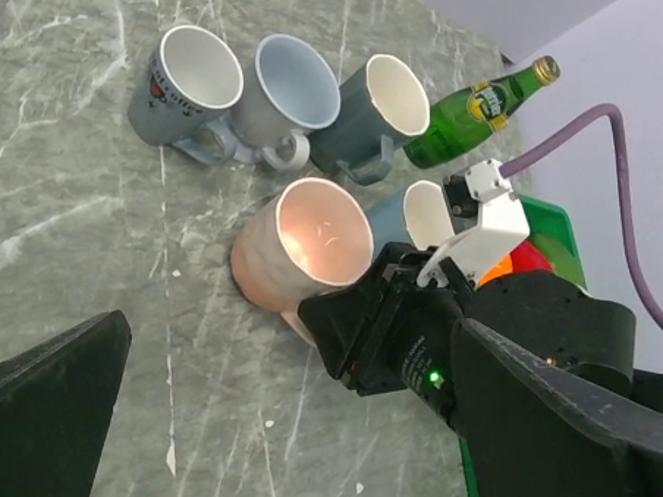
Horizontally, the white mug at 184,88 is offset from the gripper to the left.
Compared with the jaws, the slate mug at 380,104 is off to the right.
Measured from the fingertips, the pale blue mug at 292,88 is 39.6 centimeters away.
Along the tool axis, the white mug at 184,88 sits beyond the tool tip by 29.8 centimeters.
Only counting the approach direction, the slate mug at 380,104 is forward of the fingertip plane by 37.0 centimeters.
